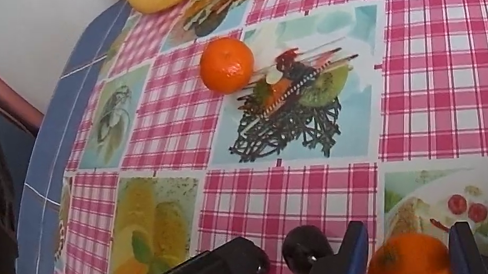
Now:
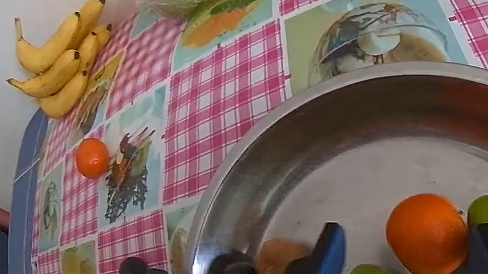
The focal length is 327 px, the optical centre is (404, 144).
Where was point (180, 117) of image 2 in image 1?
[412, 50]
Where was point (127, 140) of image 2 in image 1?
[293, 56]
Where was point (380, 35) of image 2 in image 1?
out of view
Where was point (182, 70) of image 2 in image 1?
out of view
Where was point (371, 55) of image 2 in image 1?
out of view
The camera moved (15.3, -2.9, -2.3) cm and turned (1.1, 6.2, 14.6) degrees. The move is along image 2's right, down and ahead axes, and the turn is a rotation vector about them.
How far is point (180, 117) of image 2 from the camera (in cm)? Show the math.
Same point in image 1: (412, 50)
Lens distortion: too large to triangulate
Depth by eye ≈ 22.0 cm
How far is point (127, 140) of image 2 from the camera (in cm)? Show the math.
Same point in image 1: (293, 56)
Lens distortion: too large to triangulate
Depth by eye ≈ 22.9 cm
